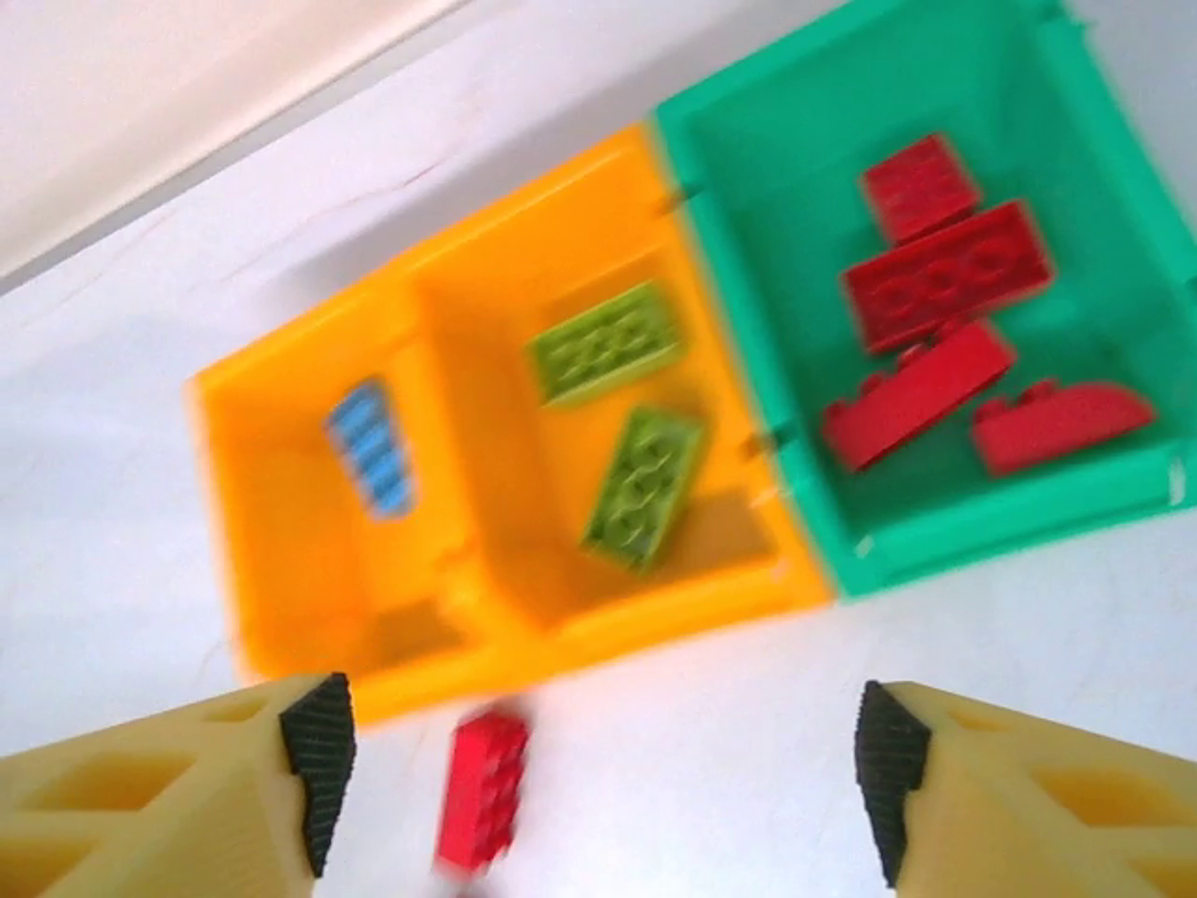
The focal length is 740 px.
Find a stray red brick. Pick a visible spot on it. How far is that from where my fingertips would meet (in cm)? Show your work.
Where the fingertips would meet: at (605, 711), depth: about 9.4 cm
Stray red brick: at (485, 786), depth: about 31.7 cm
Ahead = object depth - fingertip depth = 31.7 - 9.4 = 22.3 cm
Right of the fingertips: about -4.9 cm
Down from the fingertips: about 11.3 cm
Total distance = sqrt(ahead^2 + right^2 + down^2) = sqrt(22.3^2 + (-4.9)^2 + 11.3^2) = 25.5 cm
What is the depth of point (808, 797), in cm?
29.0
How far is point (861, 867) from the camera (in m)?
0.280
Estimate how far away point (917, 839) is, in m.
0.078
